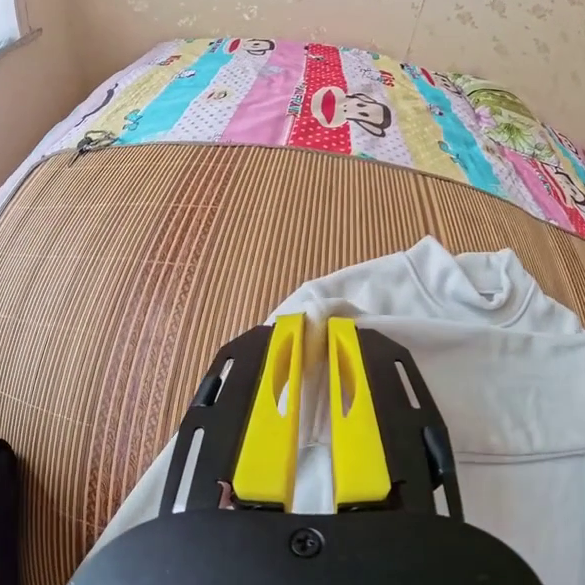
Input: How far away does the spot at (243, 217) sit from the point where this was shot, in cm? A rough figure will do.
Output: The depth is 34 cm.
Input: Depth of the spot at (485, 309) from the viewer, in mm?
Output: 263 mm, roughly.
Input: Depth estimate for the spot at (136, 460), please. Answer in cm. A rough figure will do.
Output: Around 20 cm.
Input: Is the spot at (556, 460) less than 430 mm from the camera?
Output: Yes
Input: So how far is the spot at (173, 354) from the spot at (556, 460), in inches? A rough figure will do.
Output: I'd say 17 in.
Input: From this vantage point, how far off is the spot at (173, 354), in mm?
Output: Maybe 250 mm.
